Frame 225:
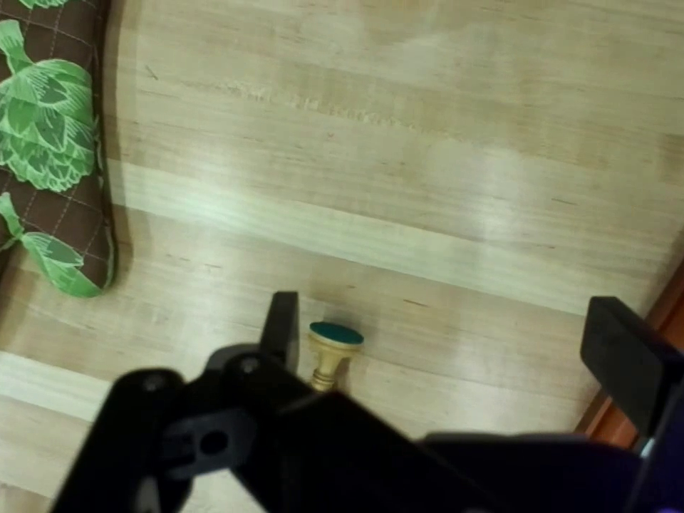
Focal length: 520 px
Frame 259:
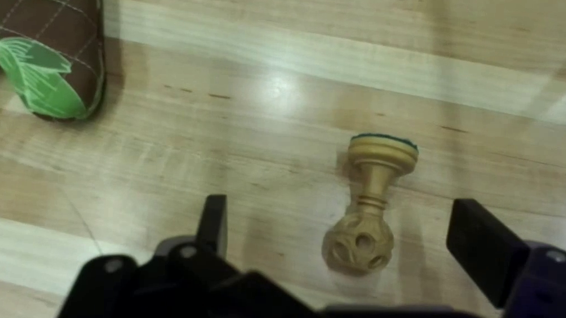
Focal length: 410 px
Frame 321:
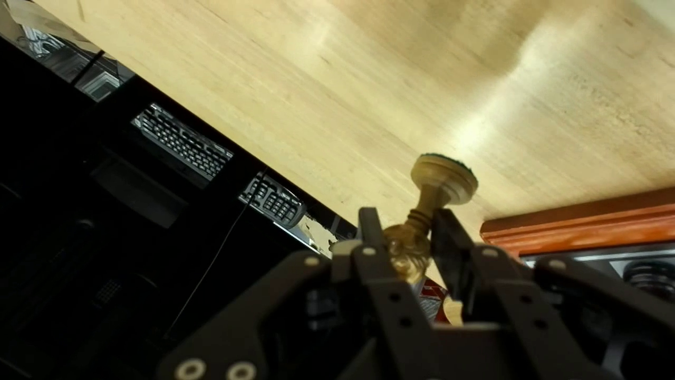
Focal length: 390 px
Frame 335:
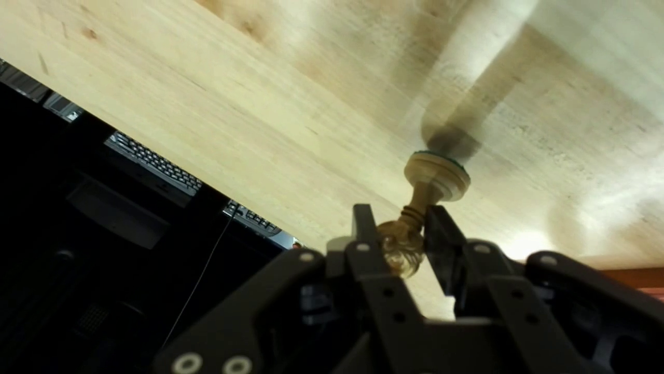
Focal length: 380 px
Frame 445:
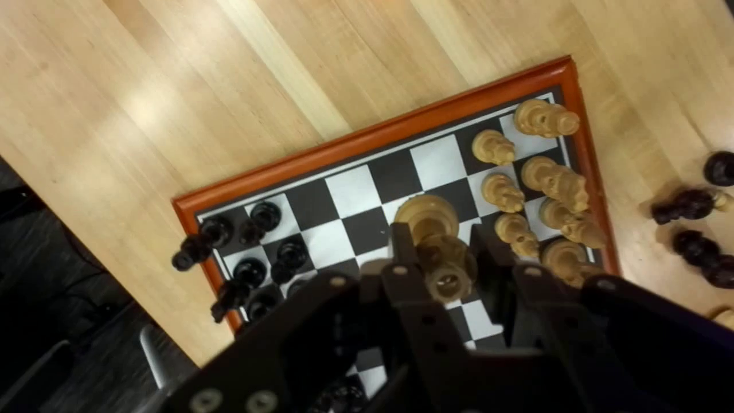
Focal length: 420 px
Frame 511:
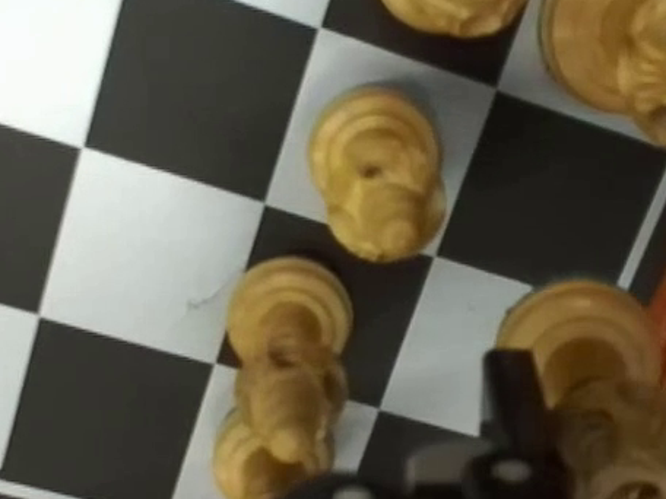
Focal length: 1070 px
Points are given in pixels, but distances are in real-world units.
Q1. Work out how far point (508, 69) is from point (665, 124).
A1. about 6.3 centimetres

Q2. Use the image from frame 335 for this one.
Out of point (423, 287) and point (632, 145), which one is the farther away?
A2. point (423, 287)

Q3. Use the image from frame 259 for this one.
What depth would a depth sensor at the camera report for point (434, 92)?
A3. about 21.5 centimetres

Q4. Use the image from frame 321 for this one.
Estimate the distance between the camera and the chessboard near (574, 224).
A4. about 21.5 centimetres

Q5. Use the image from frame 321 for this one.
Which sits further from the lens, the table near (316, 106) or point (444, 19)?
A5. the table near (316, 106)

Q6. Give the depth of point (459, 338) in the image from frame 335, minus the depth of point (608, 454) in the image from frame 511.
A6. -6.1 centimetres

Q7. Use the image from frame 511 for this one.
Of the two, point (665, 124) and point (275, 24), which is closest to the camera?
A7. point (665, 124)

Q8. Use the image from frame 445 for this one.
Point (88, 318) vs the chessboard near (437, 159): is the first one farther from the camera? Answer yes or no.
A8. yes

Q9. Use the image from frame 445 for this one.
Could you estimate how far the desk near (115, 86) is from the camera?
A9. about 38.4 centimetres

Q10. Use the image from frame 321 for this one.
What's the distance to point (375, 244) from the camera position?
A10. about 13.1 centimetres

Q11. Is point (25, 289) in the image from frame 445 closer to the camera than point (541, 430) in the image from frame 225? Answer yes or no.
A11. no

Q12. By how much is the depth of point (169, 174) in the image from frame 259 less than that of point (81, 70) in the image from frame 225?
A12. 9.9 centimetres

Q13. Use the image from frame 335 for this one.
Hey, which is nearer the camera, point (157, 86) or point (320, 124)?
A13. point (320, 124)

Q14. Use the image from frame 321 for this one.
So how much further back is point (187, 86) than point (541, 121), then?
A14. about 13.1 centimetres

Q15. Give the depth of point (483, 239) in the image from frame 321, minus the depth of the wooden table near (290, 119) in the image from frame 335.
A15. 4.2 centimetres

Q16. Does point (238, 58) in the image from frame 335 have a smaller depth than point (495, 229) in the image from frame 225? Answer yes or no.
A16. yes

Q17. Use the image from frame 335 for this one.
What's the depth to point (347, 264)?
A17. about 11.6 centimetres

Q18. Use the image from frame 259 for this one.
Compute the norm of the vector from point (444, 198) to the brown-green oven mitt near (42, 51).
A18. about 20.1 centimetres

